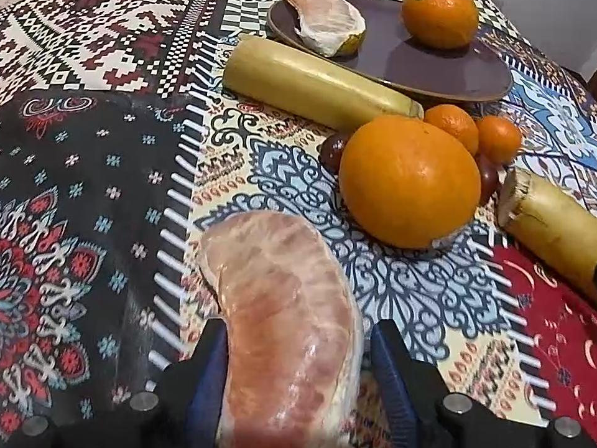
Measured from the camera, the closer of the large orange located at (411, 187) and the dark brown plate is the large orange.
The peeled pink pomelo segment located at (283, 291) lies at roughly 11.6 centimetres from the camera.
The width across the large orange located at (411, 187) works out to 5.9 centimetres.
